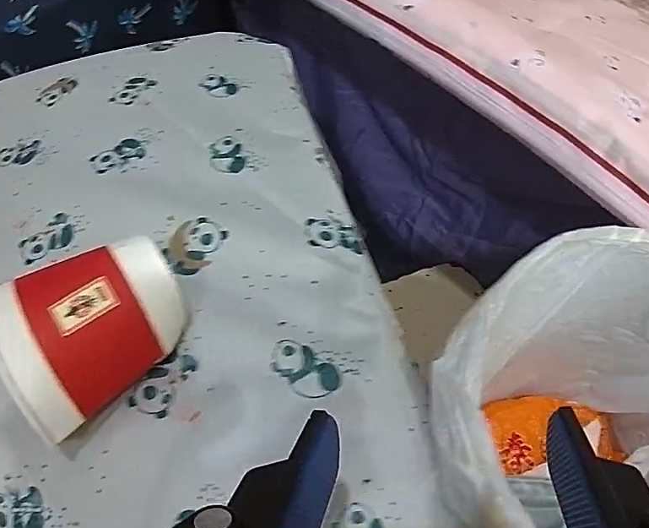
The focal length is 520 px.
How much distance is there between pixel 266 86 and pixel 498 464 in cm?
29.4

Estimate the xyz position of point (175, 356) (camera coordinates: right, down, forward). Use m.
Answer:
(-0.070, 0.041, 0.231)

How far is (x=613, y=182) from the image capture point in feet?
0.978

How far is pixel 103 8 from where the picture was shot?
0.586m

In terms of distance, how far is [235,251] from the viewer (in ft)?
0.879

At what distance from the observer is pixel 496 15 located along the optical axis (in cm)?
36.5

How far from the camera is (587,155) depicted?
1.002ft

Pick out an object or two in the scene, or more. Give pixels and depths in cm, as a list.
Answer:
- red-and-white paper cup [78, 326]: 19.5 cm

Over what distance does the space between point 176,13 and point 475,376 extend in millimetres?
687

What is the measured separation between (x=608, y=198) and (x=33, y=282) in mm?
333

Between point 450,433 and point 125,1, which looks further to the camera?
point 125,1

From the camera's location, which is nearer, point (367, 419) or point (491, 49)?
point (367, 419)

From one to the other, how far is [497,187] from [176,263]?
1.460 feet

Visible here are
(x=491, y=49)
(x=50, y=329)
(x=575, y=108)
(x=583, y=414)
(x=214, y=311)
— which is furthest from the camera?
(x=583, y=414)

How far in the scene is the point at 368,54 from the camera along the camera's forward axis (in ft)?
1.996

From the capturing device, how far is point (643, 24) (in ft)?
1.470

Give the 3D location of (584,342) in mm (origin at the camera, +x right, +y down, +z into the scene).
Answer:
(190, 58, 346)

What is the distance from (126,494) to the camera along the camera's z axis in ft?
0.627
